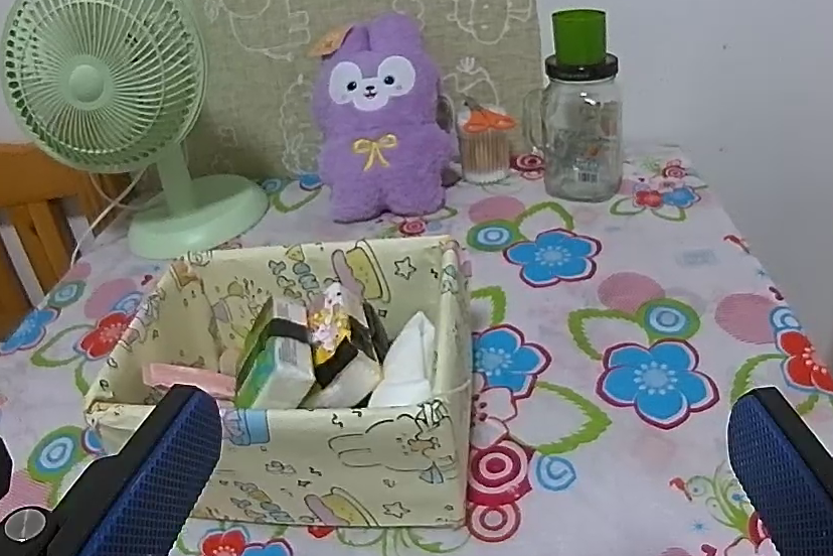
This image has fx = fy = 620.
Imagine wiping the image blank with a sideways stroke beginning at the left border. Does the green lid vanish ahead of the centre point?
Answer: No.
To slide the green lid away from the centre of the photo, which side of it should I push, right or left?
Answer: Left.
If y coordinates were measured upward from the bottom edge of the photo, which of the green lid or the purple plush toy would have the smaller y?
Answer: The purple plush toy.
